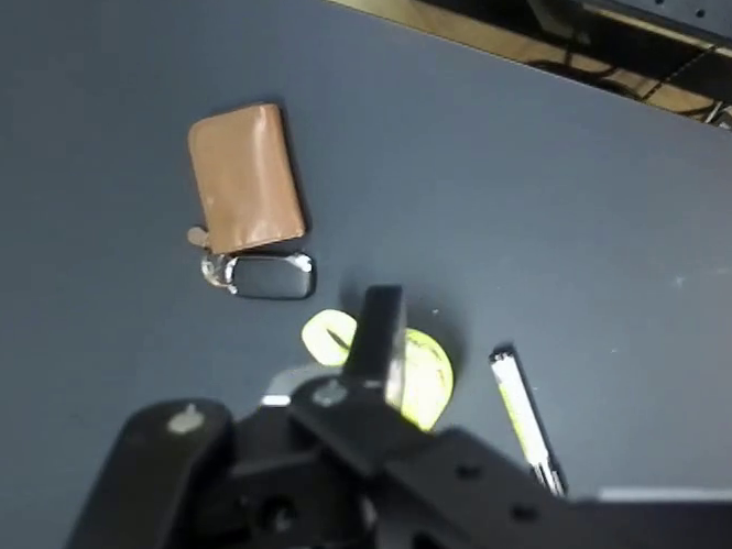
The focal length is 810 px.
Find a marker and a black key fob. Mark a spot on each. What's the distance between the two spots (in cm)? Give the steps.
Marker: pixel (507, 372), depth ≈ 62.8 cm
Black key fob: pixel (263, 276), depth ≈ 66.2 cm
Offset in the image plane ≈ 21.2 cm
Depth offset = 66.2 - 62.8 = 3.4 cm
Total distance = sqrt(offset in the image plane^2 + depth offset^2) = sqrt(21.2^2 + 3.4^2) = 21.5 cm
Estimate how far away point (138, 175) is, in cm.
69.0
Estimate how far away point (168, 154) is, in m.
0.684
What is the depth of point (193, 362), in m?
0.694
